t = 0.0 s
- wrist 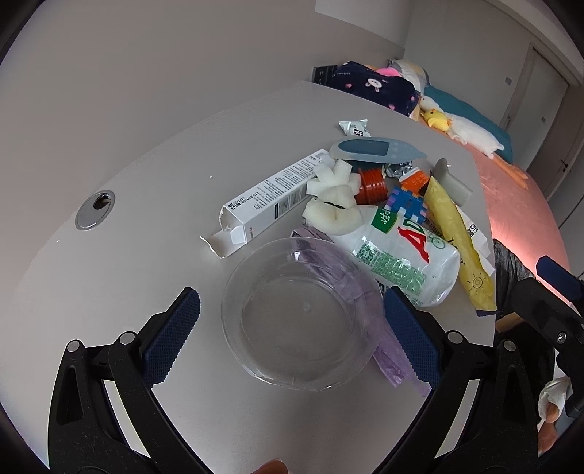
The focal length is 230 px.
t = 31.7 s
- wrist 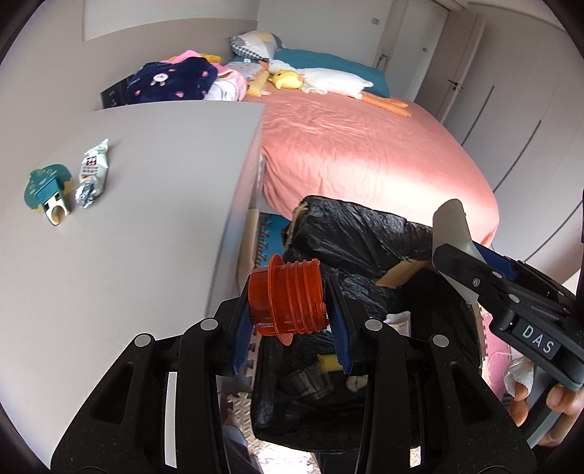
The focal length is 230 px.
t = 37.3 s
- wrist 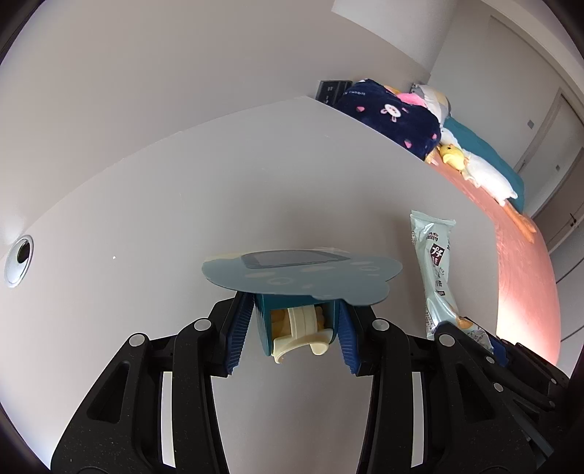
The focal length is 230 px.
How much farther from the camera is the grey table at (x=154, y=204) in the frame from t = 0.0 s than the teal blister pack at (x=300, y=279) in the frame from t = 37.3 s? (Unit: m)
0.116m.
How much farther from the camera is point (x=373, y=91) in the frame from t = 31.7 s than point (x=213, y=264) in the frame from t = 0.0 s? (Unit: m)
1.283m.
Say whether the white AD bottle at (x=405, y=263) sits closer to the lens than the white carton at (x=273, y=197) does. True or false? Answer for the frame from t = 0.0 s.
True.
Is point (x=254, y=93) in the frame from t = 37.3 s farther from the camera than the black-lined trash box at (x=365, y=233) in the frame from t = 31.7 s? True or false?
False.
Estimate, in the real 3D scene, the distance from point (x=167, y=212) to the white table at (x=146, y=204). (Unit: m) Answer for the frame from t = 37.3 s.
0.026m.
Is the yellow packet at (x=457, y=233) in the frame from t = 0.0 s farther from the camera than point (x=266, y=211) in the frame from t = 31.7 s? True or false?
False.
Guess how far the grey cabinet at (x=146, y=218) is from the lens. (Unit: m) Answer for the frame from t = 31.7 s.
0.201m.
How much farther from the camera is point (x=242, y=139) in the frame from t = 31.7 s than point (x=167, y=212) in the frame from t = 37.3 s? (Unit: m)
0.134m.
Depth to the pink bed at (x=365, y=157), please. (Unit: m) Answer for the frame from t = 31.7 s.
0.893m.
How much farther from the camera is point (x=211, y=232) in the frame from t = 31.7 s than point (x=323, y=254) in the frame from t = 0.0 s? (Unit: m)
0.031m.
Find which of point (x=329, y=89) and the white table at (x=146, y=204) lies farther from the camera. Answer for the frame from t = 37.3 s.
Point (x=329, y=89).
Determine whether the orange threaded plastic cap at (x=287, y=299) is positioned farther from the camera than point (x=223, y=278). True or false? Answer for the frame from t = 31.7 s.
False.
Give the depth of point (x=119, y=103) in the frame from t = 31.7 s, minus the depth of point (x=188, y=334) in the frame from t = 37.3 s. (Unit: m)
0.377m.
